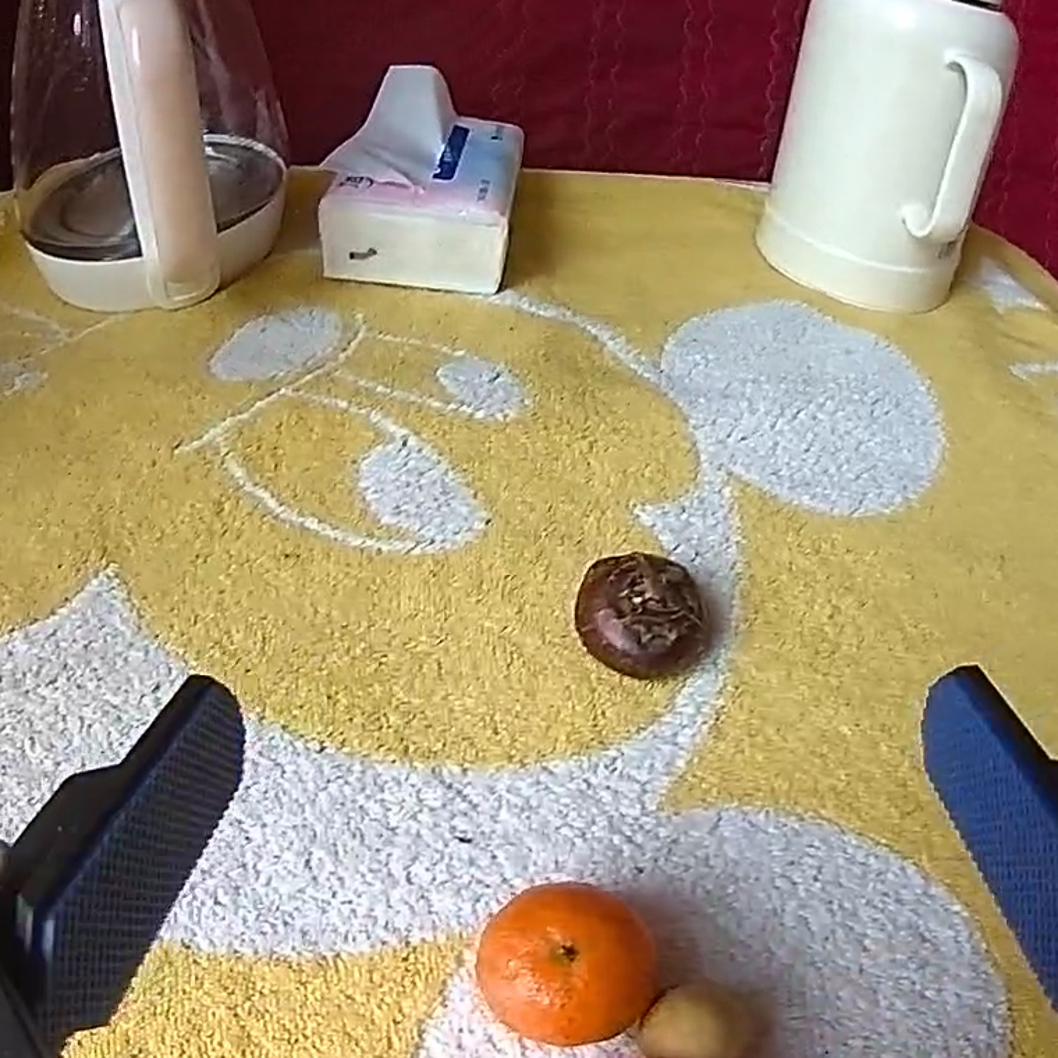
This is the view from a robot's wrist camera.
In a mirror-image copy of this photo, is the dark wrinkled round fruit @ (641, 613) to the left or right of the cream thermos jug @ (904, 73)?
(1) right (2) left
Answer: (1) right
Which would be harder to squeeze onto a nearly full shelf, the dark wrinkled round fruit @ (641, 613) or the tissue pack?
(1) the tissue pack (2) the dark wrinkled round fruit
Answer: (1) the tissue pack
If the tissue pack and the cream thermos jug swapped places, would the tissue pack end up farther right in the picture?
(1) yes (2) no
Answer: (1) yes
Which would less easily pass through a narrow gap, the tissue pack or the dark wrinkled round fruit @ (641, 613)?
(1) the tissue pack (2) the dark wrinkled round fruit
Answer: (1) the tissue pack
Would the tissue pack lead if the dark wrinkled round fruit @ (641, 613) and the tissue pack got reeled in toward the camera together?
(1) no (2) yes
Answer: (1) no
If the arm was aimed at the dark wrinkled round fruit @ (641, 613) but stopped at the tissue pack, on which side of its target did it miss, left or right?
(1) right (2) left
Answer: (2) left
